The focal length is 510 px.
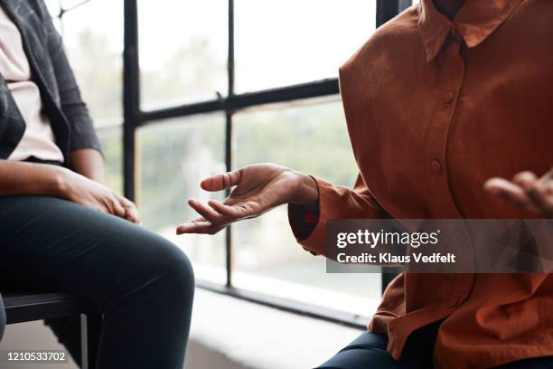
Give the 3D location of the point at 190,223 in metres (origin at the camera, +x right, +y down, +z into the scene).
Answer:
(-0.13, 0.06, 0.75)

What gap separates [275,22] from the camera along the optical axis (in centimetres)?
175

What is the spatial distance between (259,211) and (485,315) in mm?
349

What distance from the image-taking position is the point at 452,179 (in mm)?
742

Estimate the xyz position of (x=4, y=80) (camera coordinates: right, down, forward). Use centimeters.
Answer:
(-62, -24, 116)

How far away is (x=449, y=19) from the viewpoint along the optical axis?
0.76 meters

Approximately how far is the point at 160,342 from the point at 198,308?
0.77 m

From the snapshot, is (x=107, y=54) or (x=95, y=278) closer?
(x=95, y=278)

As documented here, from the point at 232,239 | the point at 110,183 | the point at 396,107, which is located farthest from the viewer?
the point at 110,183

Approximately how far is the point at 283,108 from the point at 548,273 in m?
1.07

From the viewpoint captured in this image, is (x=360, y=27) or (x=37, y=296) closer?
(x=37, y=296)

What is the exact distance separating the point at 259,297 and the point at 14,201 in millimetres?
930

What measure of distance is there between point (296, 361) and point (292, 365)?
0.07 ft

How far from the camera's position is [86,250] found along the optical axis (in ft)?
3.32

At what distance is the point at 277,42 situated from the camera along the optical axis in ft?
5.74

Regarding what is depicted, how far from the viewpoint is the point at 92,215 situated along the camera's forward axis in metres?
1.06

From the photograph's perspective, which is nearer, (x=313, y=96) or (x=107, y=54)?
(x=313, y=96)

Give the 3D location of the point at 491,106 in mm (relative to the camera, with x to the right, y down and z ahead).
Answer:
(298, -108, 705)

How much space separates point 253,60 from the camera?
1.76 metres

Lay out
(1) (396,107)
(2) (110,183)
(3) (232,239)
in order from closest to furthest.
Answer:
(1) (396,107) < (3) (232,239) < (2) (110,183)

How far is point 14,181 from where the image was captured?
3.46ft

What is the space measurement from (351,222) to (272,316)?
80 cm

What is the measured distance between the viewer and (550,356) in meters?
0.66
